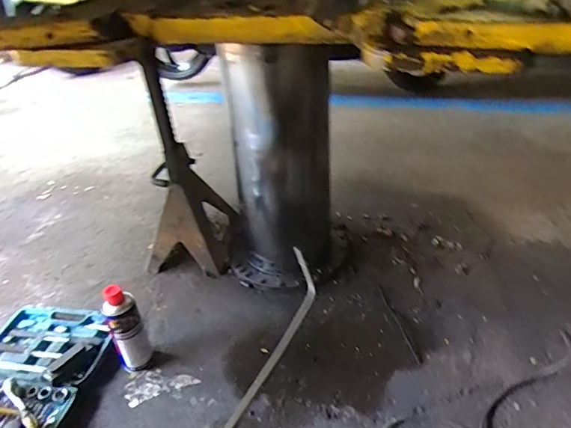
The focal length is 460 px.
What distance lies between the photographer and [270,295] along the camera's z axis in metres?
1.131

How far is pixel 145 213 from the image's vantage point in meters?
1.516

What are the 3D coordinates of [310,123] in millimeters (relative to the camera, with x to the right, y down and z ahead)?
(55, -200, 1008)

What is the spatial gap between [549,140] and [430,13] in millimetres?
1298

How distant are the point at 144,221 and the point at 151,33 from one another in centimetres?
75.0

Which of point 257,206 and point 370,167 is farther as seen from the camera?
point 370,167

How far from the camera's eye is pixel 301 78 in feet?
3.041

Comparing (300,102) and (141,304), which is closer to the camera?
(300,102)

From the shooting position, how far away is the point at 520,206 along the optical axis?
1384mm

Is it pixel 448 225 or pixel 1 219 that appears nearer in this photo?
pixel 448 225

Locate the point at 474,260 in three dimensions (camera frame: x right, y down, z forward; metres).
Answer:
(0.495, 0.123, 1.193)

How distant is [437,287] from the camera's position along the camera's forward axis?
112.2cm

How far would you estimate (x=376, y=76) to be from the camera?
240.3cm

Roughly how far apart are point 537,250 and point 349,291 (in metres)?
0.524

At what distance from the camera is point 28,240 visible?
1475 mm

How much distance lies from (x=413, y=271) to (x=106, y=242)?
93.5cm

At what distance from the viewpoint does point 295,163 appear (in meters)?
1.028

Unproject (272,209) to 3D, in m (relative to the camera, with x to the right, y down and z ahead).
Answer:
(-0.033, -0.013, 1.185)

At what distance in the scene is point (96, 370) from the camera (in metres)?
0.982

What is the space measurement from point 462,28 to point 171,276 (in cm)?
93.0

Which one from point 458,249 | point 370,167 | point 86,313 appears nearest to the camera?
point 86,313

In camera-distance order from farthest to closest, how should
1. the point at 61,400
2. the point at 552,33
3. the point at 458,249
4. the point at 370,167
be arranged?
the point at 370,167
the point at 458,249
the point at 61,400
the point at 552,33

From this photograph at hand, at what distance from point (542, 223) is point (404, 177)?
0.426 m
